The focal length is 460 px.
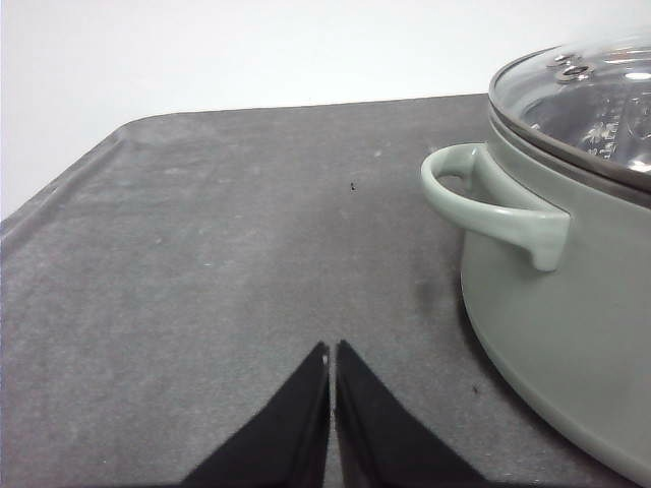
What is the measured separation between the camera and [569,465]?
21.7cm

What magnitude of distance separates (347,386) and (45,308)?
330 mm

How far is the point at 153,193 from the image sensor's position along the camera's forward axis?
500mm

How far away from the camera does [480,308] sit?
0.824 feet

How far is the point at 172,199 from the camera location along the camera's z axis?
48.4 centimetres

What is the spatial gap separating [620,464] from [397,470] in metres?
0.17

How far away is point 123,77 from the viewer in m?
0.71

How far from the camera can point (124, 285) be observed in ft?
1.19

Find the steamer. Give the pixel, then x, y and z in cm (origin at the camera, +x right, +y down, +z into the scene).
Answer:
(570,305), at (8.8, 2.4, 17.7)

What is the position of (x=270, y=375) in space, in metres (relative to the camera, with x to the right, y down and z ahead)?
(-0.041, 0.080, 0.277)

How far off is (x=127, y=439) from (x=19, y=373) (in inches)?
4.01

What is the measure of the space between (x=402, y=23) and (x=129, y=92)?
42.4 centimetres

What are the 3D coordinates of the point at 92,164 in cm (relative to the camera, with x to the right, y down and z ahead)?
(-31.1, -10.0, 58.7)

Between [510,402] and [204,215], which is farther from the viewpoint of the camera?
[204,215]

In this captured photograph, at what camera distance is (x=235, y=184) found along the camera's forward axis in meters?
0.50

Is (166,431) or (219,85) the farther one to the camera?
(219,85)

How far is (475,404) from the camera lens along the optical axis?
0.25 metres

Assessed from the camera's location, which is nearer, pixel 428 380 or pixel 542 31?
pixel 428 380
